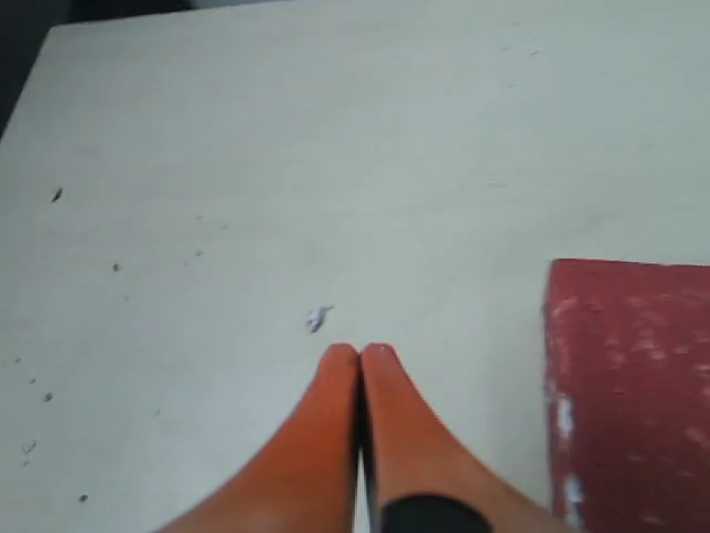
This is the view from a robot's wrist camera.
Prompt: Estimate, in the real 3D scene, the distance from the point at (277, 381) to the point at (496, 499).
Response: Just about 23.1 cm.

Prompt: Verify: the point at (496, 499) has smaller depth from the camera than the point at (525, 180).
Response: yes

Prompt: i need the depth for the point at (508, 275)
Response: Roughly 28.8 cm.

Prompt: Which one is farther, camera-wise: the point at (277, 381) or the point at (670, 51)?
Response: The point at (670, 51), I'd say.

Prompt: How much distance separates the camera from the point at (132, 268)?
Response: That's 33.6 cm.

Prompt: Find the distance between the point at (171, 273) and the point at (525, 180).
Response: Around 21.5 cm.

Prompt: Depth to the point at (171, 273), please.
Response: The depth is 32.9 cm.

